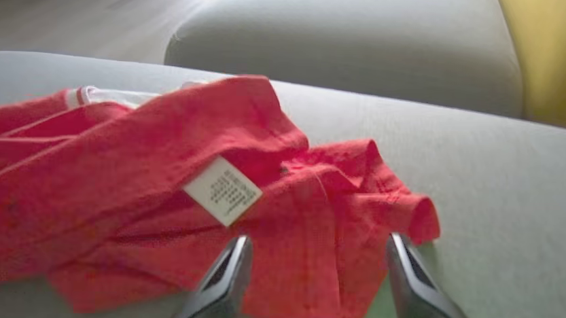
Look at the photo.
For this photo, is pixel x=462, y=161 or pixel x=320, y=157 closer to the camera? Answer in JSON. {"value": "pixel x=320, y=157"}
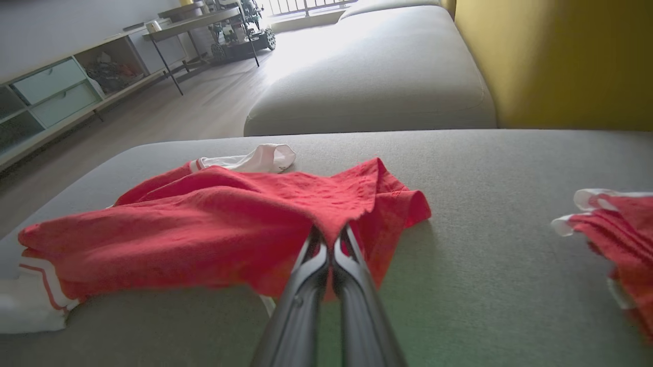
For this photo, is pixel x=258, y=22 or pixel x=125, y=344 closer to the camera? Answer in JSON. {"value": "pixel x=125, y=344"}
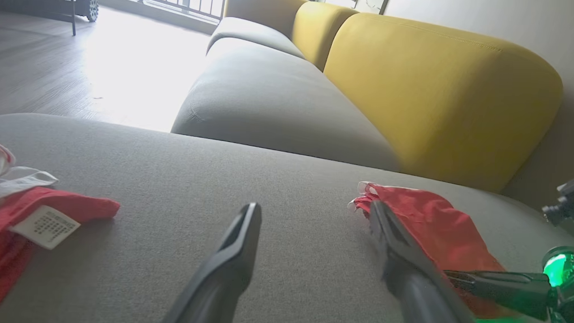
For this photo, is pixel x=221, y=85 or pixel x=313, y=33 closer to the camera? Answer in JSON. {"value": "pixel x=221, y=85"}
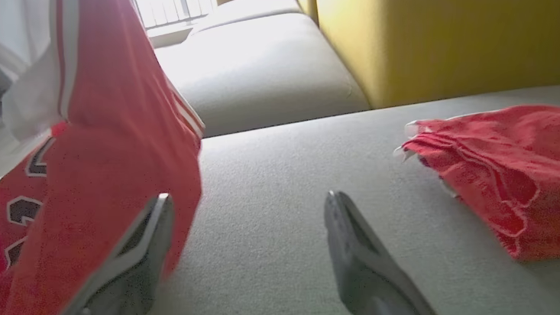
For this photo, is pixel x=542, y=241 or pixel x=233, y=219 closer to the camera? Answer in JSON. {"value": "pixel x=542, y=241"}
